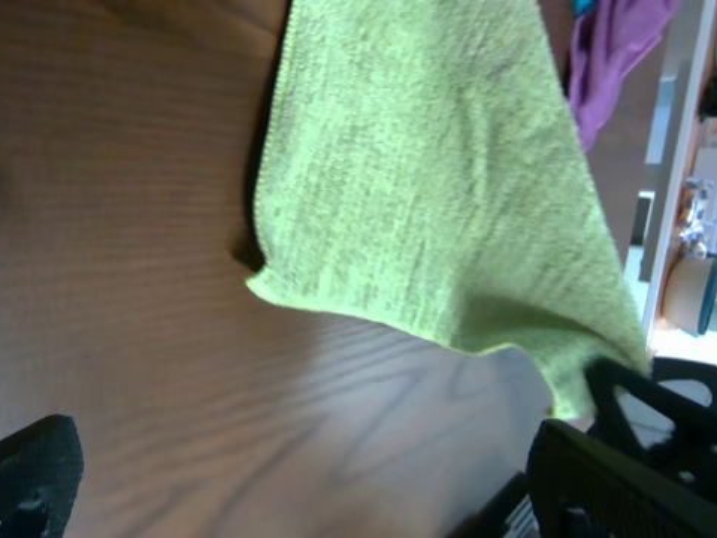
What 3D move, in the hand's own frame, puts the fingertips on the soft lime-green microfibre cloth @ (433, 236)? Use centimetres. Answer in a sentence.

In the end effector's own frame, reaching the soft lime-green microfibre cloth @ (433, 236) takes a move of 8.3 cm to the right, 4.1 cm down and 20.7 cm forward.

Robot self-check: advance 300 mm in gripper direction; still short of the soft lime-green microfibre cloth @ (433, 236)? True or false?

false

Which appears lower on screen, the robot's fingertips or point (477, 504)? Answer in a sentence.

In the photo, point (477, 504) appears lower than the robot's fingertips.

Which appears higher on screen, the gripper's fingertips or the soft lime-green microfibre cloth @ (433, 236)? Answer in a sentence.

In the shot, the soft lime-green microfibre cloth @ (433, 236) appears higher than the gripper's fingertips.

